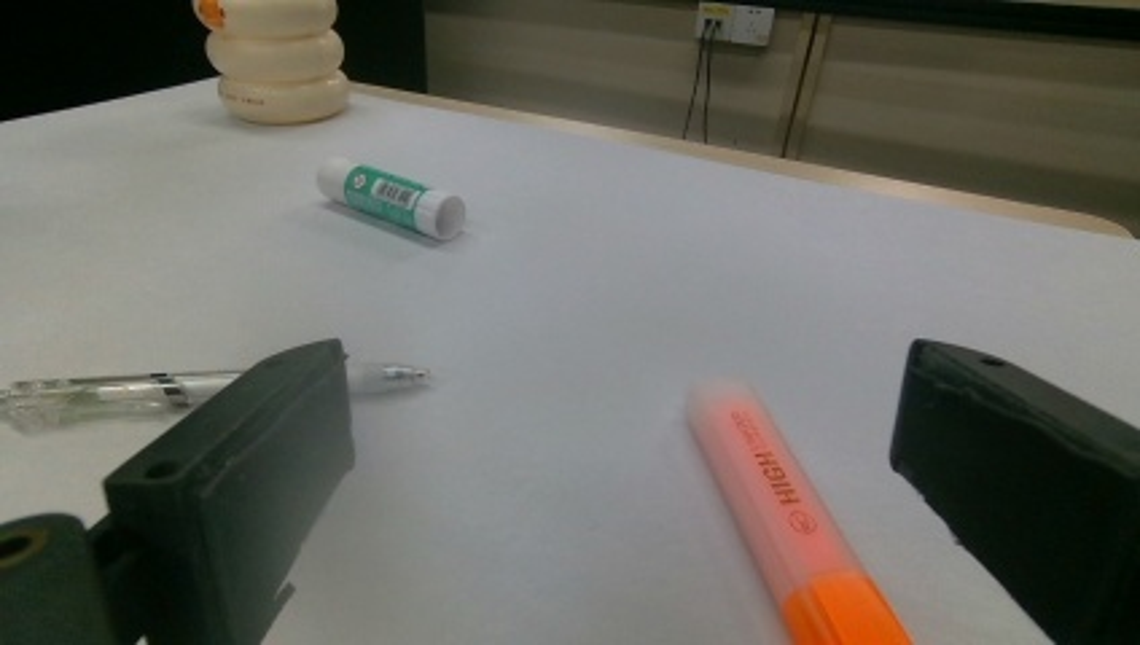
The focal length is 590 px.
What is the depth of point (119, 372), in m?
0.219
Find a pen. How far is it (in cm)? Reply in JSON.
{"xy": [44, 404], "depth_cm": 19.6}
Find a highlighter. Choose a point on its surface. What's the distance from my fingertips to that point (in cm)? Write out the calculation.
Where the fingertips would meet: pixel (615, 355), depth ≈ 11.2 cm
Highlighter: pixel (837, 611), depth ≈ 13.6 cm
Ahead = object depth - fingertip depth = 13.6 - 11.2 = 2.4 cm
Right of the fingertips ≈ 5.4 cm
Down from the fingertips ≈ 6.1 cm
Distance = √(ahead² + right² + down²) = √(2.4² + 5.4² + 6.1²) = 8.5 cm
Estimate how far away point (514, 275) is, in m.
0.288
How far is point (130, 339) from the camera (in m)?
0.236
